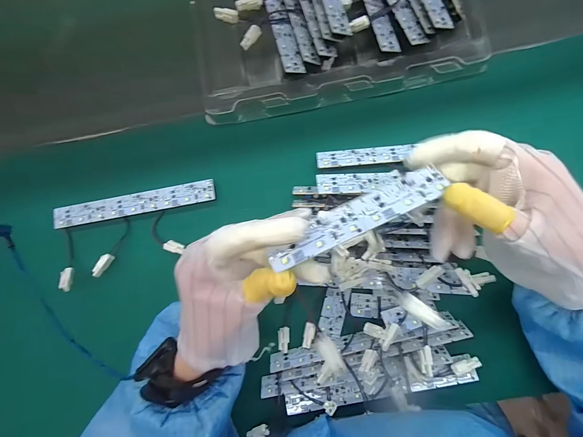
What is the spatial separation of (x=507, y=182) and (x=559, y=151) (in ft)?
2.430

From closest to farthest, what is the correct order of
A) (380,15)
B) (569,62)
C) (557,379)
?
(557,379), (380,15), (569,62)

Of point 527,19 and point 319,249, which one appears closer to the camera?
point 319,249

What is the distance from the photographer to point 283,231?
0.611 ft

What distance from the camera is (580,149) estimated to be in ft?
2.266

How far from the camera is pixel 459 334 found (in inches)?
11.93

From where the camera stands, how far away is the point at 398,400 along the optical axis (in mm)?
294

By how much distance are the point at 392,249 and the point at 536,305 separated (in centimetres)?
12.4

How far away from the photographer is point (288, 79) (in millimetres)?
349

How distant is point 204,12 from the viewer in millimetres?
367

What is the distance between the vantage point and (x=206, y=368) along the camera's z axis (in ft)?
0.729

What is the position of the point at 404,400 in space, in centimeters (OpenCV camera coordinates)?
(10.8, 17.4, 29.4)

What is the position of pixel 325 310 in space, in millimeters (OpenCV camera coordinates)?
(36, 99, 327)

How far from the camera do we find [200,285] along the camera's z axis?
19.9cm

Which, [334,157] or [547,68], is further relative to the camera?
[547,68]

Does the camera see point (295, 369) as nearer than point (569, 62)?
Yes

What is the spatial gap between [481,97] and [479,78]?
4.9 centimetres

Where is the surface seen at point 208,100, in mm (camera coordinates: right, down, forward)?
(-96, -136, 352)

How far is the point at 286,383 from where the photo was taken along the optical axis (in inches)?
12.33

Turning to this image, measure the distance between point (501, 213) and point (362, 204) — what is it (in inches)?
3.19

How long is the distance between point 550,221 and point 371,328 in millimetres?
162

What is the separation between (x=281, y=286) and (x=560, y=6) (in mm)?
921

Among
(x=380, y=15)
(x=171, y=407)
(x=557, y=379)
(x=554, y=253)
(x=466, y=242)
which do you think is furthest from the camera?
(x=380, y=15)
